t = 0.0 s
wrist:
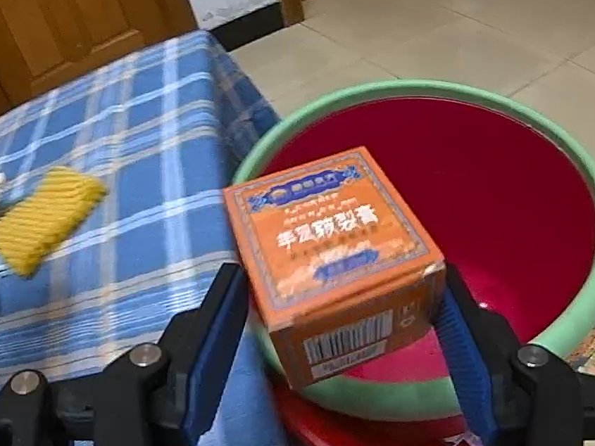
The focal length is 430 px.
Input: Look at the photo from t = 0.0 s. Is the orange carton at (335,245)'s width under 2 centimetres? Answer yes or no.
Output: No
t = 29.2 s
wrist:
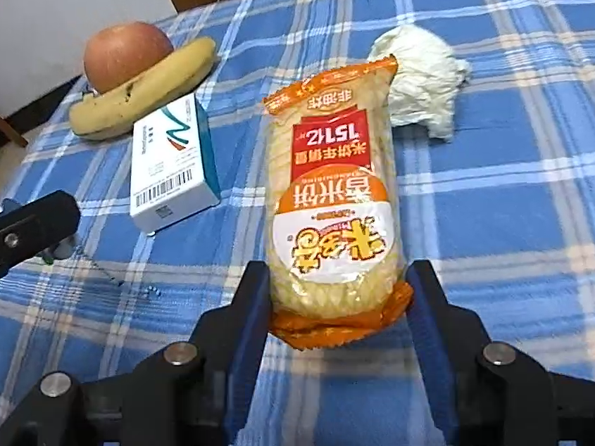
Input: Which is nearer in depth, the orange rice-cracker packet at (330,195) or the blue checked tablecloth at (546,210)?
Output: It's the orange rice-cracker packet.
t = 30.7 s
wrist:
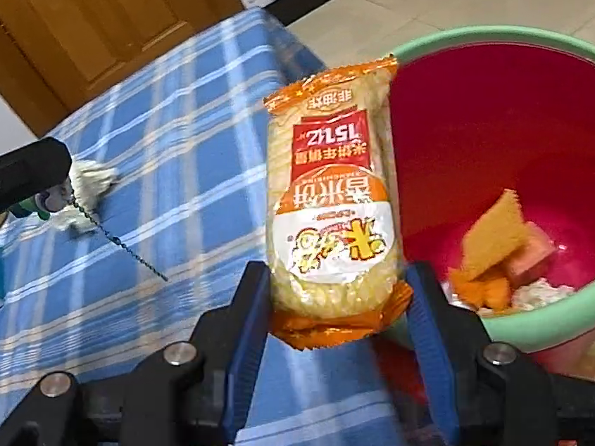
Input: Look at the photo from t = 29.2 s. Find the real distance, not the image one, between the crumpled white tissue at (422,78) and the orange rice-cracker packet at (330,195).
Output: I get 10.1 centimetres.
